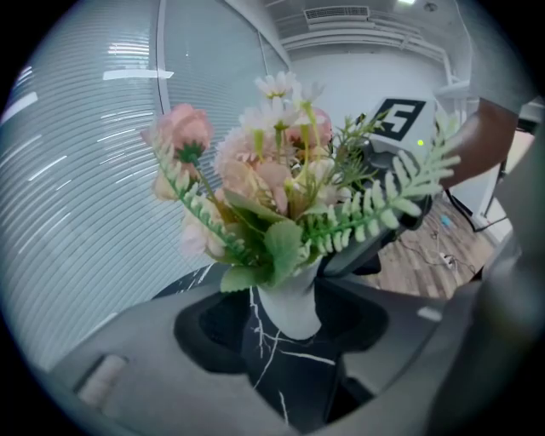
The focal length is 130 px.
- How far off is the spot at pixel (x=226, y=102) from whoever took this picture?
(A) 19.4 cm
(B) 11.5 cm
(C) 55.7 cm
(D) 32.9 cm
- (C) 55.7 cm
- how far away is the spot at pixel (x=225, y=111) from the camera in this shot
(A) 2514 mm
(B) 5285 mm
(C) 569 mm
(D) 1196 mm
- (C) 569 mm
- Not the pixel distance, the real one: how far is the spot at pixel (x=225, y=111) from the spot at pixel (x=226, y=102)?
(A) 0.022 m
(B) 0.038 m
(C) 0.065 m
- (C) 0.065 m
